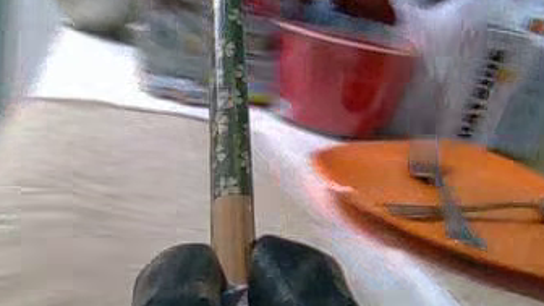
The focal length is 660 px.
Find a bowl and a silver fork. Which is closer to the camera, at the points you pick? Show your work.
Bowl: at (340, 81), depth ≈ 55.1 cm
Silver fork: at (423, 154), depth ≈ 49.9 cm
Compare the depths: 49.9 < 55.1
Closer: silver fork
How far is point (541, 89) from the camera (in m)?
0.585
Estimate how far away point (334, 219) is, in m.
0.373
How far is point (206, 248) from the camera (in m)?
0.100
